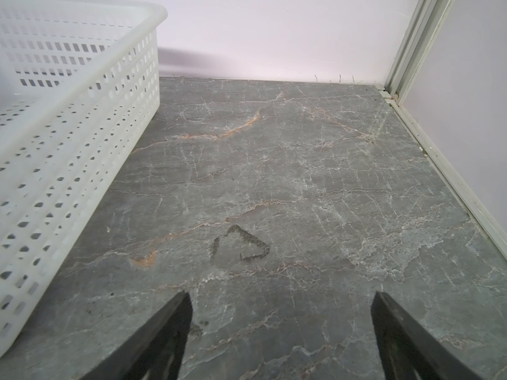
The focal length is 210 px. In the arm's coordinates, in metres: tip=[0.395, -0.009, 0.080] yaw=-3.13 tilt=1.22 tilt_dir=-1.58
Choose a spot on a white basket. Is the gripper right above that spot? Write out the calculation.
White basket: at (55, 148)
Going straight down, the gripper lands at: (274, 333)
Offset right in the picture ≈ -0.146 m
Offset up in the picture ≈ 0.085 m
Picture right, in the arm's axes = (cos(yaw), sin(yaw)) = (cos(-3.13), sin(-3.13)) = (-1.000, -0.012)
Picture up, in the arm's axes = (-sin(yaw), cos(yaw)) = (0.012, -1.000)
Move = offset right × picture right + offset up × picture up = -0.146 × (-1.000, -0.012) + 0.085 × (0.012, -1.000) = (0.147, -0.083) m
Goal = tip + move = (0.395, -0.009) + (0.147, -0.083) = (0.542, -0.092) m
Distance to move = √(0.147² + (-0.083)²) = 0.169 m
Lined up (within 0.02 m)? 0.169 ≥ 0.02, so no
